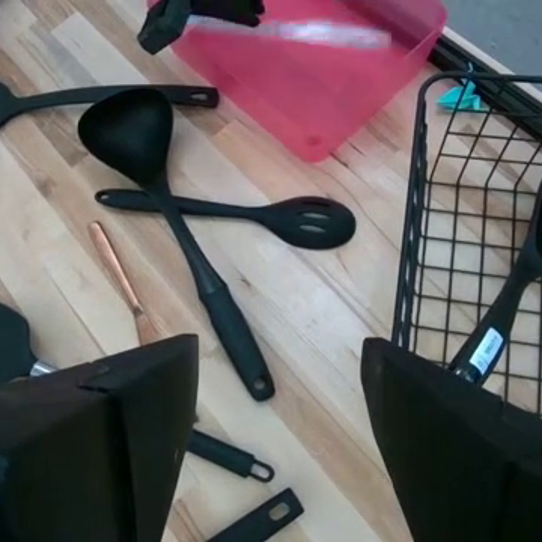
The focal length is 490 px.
Q: Suppose the picture is mirrored left-to-right. Is the black ladle located at (158, 194) then to the right or left of the slotted spoon located at (258, 214)?
A: right
Q: To guard the black ladle located at (158, 194) against a sideways collision with the slotted spoon located at (258, 214), on which side of the black ladle located at (158, 194) should a bumper go, right or left?
A: right
